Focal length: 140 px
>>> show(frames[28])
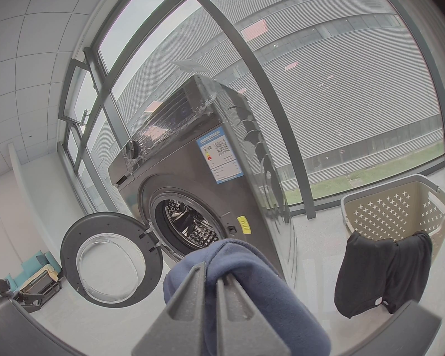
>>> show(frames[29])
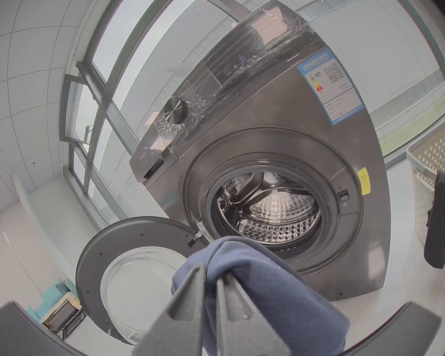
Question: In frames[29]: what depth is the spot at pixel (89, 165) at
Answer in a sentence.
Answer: The depth is 206.0 centimetres.

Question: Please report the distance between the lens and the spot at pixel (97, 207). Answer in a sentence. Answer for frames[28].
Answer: Its depth is about 273.0 centimetres.

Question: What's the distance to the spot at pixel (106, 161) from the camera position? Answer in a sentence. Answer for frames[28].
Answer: It's roughly 188.5 centimetres from the lens.

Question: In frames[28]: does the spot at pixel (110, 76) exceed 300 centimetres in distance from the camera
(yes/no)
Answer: No.

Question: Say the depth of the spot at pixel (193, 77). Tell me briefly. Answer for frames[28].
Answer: About 26.6 centimetres.

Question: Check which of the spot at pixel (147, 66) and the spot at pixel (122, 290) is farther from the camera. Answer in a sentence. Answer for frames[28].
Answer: That would be the spot at pixel (147, 66).

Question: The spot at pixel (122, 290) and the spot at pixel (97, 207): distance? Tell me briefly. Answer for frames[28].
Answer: ~350.6 centimetres

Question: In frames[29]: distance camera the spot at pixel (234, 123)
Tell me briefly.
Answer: About 26.4 centimetres.

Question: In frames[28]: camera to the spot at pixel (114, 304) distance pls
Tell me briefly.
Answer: Depth: 35.3 centimetres.

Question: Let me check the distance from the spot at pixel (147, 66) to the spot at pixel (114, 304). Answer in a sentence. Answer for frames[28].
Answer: It comes to 178.0 centimetres.

